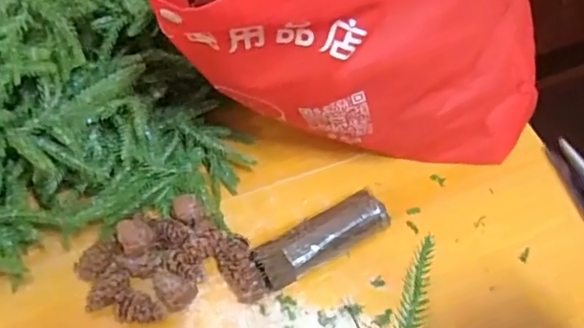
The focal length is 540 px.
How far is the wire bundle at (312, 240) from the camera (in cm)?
41.8
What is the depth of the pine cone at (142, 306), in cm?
39.4
